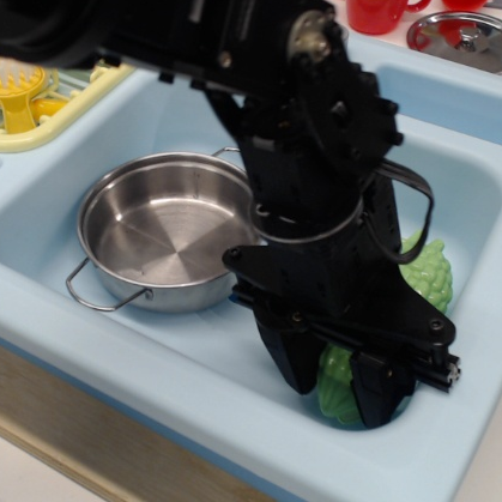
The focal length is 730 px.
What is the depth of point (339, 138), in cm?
21.9
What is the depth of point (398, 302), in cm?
26.8
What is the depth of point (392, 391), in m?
0.276
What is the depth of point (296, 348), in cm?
31.4
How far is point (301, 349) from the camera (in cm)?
31.8
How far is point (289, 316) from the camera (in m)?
0.303
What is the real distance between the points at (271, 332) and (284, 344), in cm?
0.8
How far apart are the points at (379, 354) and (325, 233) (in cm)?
6.0
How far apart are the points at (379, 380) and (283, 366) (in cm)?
5.7
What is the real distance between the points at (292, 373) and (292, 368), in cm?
0.3
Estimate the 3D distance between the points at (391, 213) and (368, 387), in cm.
6.8
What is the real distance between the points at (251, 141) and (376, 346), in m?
0.096
